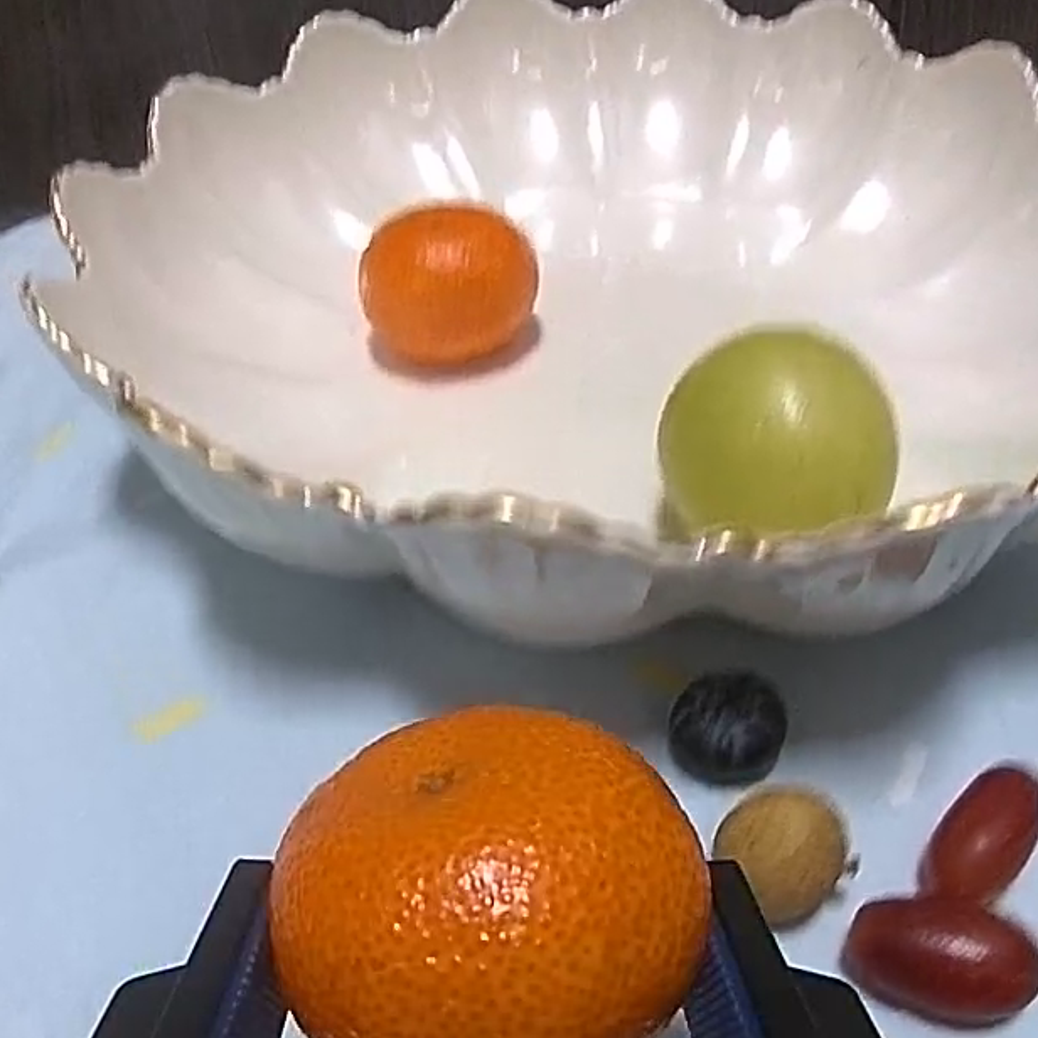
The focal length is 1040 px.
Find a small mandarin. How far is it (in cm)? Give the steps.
Position in the image: (444, 280)
Edge pixels: (359, 285), (536, 285)
Size in pixels = 536 - 359 = 177 px
True size ≈ 4.5 cm
Depth = focal length × true size / size in pixels = 1040 × 4.5 / 177 = 26.4 cm
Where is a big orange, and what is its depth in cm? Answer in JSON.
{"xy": [491, 904], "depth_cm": 9.3}
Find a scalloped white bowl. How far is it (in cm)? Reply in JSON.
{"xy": [706, 174], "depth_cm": 31.5}
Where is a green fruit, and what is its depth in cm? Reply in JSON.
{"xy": [781, 432], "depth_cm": 18.0}
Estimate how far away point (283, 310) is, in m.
0.278
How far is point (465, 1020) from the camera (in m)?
0.090
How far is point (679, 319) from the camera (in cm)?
27.8
